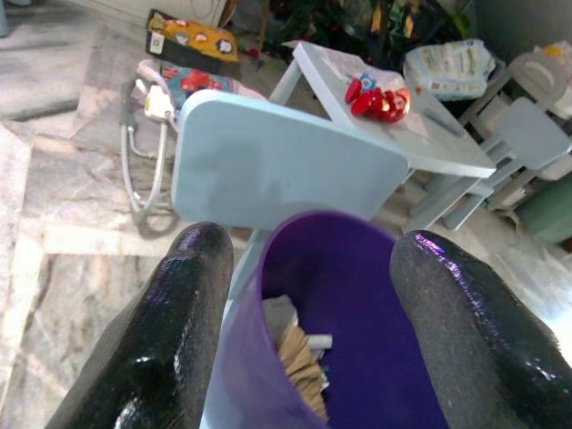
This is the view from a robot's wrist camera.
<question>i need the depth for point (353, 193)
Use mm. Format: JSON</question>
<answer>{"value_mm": 598}</answer>
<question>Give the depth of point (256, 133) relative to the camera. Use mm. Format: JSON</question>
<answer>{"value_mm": 466}</answer>
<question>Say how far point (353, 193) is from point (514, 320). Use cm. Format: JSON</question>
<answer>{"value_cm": 54.3}</answer>
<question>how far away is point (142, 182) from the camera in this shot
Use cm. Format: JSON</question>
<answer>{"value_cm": 109.9}</answer>
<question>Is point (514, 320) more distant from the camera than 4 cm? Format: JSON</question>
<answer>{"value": true}</answer>
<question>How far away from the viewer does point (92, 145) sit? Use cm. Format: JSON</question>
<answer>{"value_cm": 111.8}</answer>
